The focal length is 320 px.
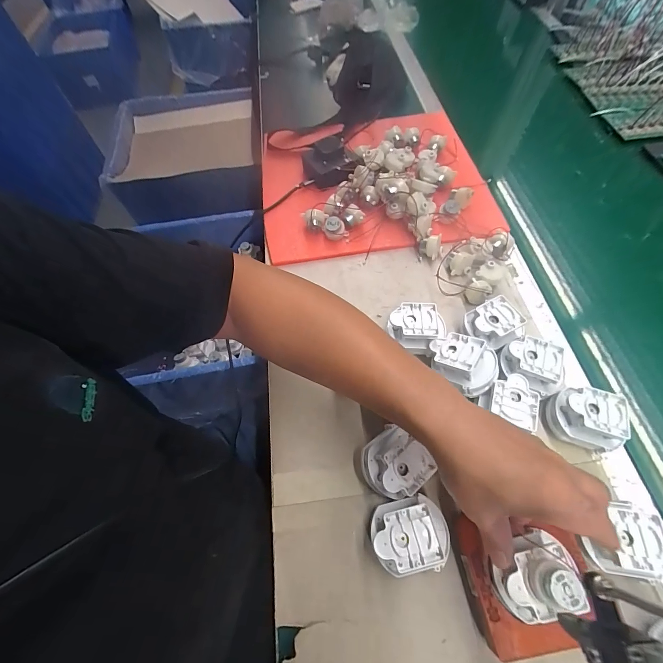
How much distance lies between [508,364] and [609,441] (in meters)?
0.116

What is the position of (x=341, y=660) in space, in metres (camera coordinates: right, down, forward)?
(0.009, 0.285, 0.274)

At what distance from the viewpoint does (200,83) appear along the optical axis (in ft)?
4.468

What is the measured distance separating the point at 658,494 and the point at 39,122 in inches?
73.07

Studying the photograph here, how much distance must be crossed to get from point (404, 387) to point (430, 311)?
0.168 m

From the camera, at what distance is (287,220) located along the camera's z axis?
1.635ft

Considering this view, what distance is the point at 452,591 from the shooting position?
0.295 meters

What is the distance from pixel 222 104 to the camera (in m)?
1.075

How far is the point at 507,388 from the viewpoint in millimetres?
333

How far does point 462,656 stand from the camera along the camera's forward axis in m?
0.273

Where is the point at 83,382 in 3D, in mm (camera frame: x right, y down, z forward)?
(-162, 33, 206)

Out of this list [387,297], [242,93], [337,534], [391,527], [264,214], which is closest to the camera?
[391,527]

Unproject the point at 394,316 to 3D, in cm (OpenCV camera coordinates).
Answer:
(7.5, -1.8, 37.8)

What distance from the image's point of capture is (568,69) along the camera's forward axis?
750 mm

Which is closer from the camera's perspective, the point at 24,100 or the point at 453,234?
the point at 453,234

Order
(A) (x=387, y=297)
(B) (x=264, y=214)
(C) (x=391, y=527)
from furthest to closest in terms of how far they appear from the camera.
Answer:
(B) (x=264, y=214) → (A) (x=387, y=297) → (C) (x=391, y=527)

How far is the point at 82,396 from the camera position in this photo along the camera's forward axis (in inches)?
8.00

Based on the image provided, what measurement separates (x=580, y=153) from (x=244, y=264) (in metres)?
0.830

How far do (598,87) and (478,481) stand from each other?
91.5 cm

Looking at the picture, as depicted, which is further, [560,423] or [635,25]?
[635,25]

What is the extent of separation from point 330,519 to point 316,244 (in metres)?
0.367

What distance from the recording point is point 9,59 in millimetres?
1054

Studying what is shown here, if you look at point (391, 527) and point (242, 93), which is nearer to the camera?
point (391, 527)
